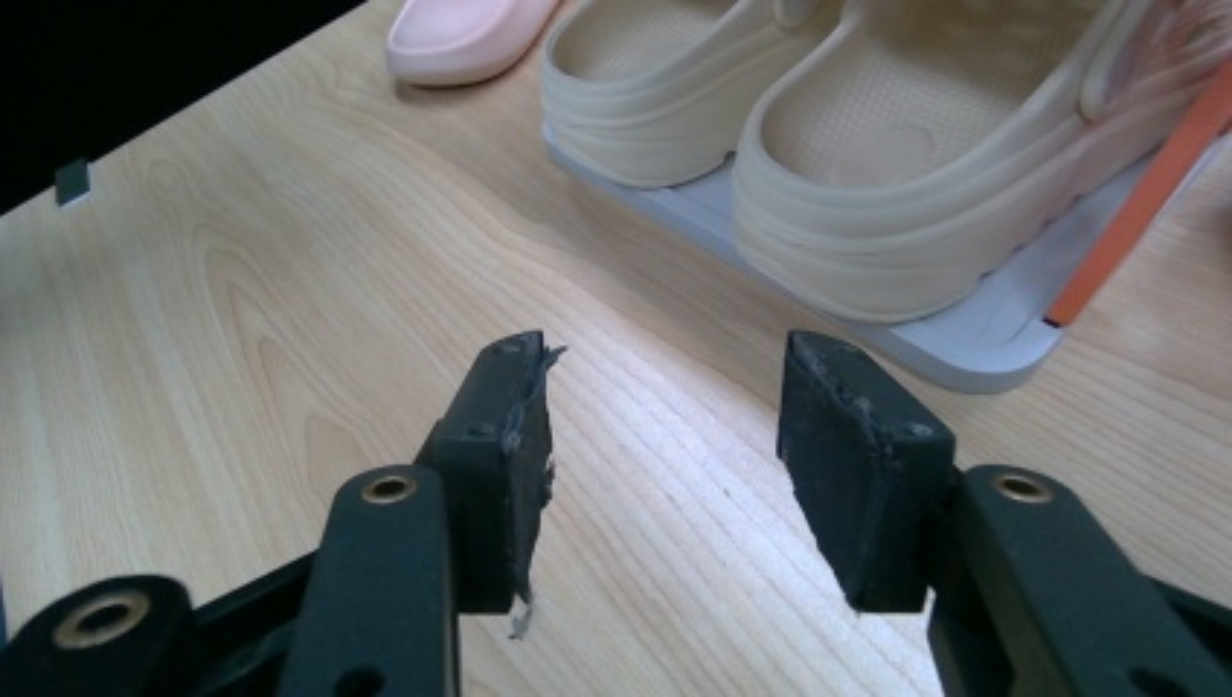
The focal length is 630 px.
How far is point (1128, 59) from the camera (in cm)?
17.3
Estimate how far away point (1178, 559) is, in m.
0.164
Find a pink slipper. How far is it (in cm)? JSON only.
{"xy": [460, 39], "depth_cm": 35.2}
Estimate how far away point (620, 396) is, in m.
0.229
